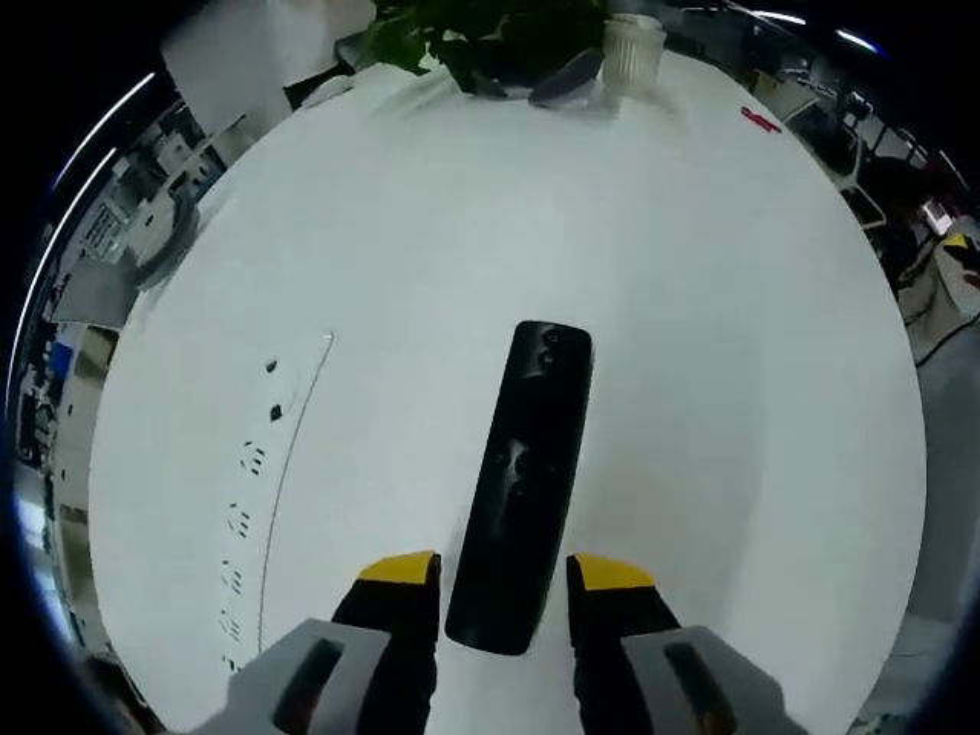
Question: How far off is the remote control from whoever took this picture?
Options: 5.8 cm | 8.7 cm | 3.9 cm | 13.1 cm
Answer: 13.1 cm

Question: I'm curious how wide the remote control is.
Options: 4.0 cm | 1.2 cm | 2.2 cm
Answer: 4.0 cm

